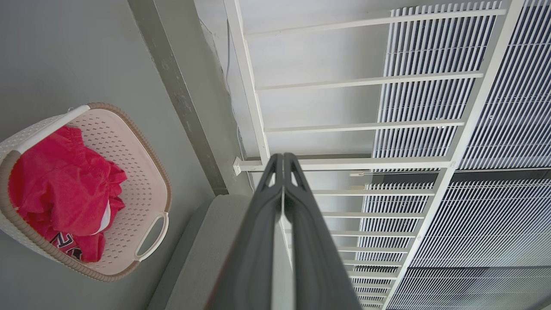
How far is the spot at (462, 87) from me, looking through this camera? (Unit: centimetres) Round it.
73cm
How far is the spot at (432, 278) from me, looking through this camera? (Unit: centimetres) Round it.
147cm
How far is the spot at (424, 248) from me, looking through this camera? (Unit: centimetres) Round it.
130cm
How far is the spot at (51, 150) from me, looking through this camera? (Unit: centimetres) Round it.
32cm
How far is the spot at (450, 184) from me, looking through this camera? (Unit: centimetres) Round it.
103cm
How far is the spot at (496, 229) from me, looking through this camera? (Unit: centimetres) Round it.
114cm
